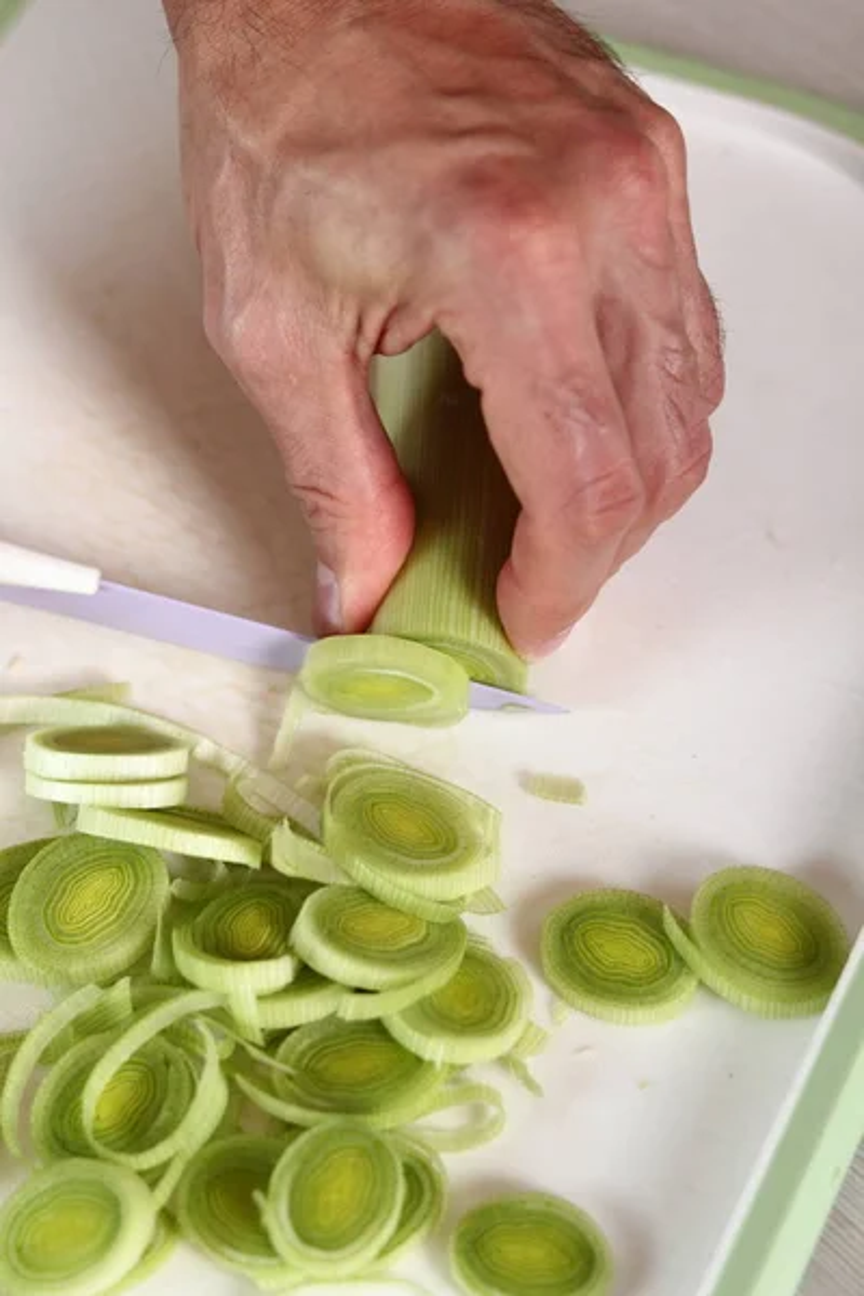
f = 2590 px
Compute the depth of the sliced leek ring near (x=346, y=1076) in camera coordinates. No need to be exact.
Somewhere near 48 cm.
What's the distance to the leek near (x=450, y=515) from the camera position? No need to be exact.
Maybe 54 cm.
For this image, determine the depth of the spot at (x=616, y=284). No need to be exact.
It's about 49 cm away.
